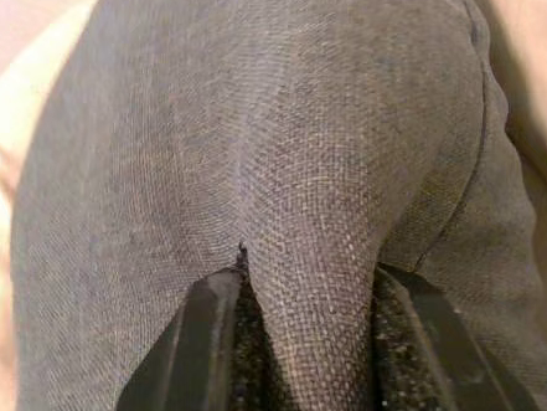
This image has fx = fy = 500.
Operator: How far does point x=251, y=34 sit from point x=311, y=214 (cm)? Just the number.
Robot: 5.7
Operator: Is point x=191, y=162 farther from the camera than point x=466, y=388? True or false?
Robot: true
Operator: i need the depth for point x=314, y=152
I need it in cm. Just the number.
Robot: 9.0
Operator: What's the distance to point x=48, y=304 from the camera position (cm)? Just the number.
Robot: 14.1
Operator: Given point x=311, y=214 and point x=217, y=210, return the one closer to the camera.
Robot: point x=311, y=214
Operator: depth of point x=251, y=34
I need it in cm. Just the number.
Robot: 12.1
